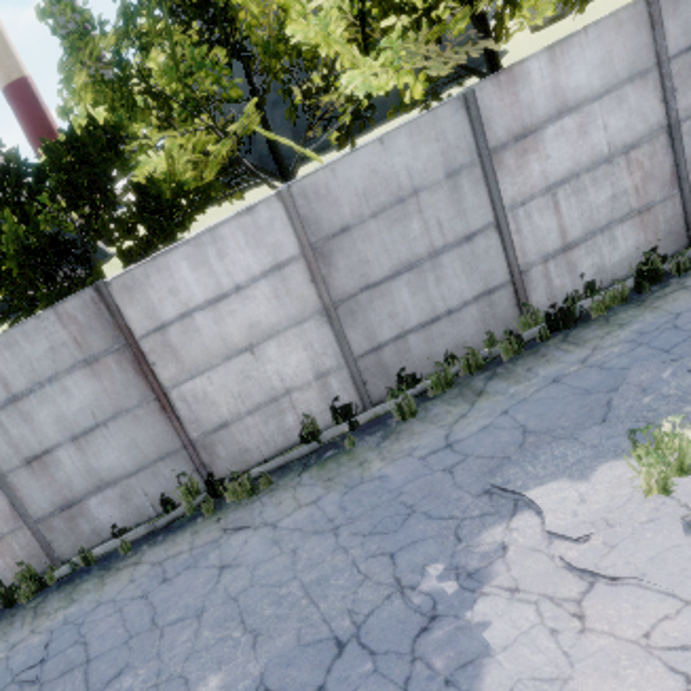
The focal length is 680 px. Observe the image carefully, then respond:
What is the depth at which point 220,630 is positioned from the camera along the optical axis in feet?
23.7

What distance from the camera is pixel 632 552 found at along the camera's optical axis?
631cm

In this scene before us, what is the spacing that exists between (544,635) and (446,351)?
5999 mm

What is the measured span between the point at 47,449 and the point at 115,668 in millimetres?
4003

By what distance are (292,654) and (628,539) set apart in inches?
131

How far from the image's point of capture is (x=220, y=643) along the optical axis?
23.0 feet

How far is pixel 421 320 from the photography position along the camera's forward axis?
447 inches

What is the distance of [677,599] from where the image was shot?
225 inches

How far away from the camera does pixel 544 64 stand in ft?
36.7

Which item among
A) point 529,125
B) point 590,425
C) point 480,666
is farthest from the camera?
point 529,125

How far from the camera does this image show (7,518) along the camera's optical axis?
9.89 m

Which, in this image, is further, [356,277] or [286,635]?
[356,277]

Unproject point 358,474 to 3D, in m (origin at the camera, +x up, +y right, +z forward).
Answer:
(-1.84, 0.16, 9.52)

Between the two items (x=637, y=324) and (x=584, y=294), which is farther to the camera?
(x=584, y=294)

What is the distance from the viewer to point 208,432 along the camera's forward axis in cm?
1057

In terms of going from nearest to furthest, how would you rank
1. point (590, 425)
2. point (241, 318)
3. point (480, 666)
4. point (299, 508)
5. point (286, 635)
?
point (480, 666) < point (286, 635) < point (590, 425) < point (299, 508) < point (241, 318)

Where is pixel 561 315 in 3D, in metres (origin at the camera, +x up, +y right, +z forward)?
(0.32, 3.18, 11.36)

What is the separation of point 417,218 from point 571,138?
2.57m

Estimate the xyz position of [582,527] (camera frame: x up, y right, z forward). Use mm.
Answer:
(-1815, 2264, 6867)

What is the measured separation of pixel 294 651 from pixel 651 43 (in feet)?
33.0

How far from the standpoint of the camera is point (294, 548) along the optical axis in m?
8.31

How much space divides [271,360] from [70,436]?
3365 millimetres

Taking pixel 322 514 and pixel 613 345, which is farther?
pixel 613 345
